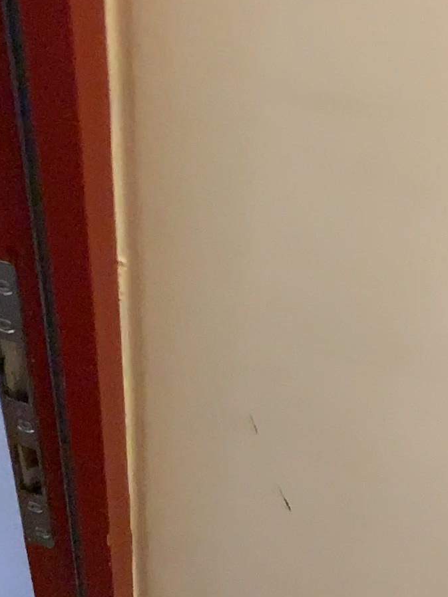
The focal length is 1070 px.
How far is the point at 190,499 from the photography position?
1.79 ft

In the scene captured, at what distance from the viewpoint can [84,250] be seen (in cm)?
39

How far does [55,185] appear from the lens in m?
0.36

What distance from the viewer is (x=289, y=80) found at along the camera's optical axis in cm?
34

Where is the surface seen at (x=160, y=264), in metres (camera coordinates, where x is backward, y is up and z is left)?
(-0.42, 0.01, 0.03)

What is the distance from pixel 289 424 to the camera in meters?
0.47

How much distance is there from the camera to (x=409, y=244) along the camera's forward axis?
14.8 inches

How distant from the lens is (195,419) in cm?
49

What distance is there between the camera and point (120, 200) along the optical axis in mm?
400

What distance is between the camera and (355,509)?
507mm
